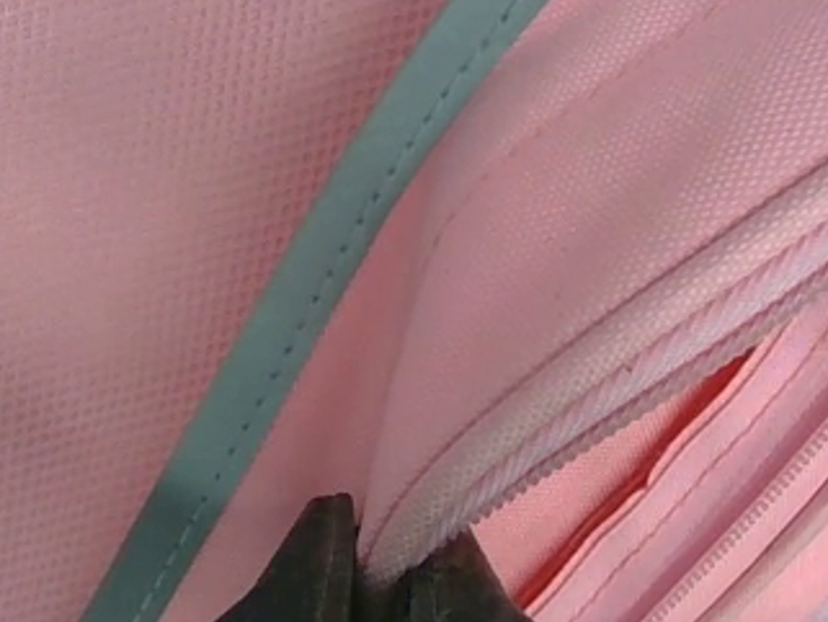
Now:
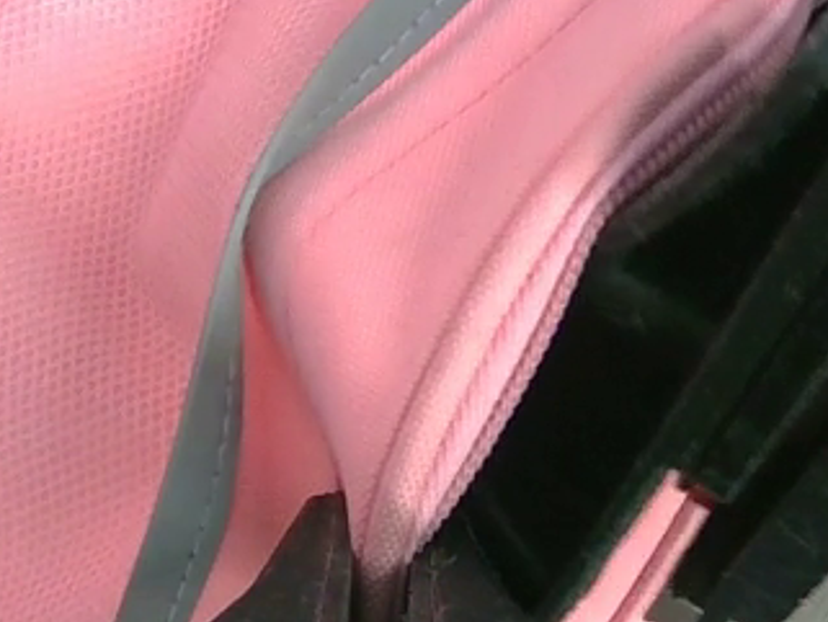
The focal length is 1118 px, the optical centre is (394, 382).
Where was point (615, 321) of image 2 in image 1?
moved
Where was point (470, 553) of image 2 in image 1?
on the gripper
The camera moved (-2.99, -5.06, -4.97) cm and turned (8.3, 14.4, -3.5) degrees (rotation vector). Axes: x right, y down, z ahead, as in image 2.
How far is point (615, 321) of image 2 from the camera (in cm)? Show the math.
In image 1: it moved, so can't triangulate
Depth by eye: about 12.6 cm
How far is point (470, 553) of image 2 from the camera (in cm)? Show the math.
In image 1: it moves with the camera, so can't triangulate
Depth by eye: about 11.8 cm
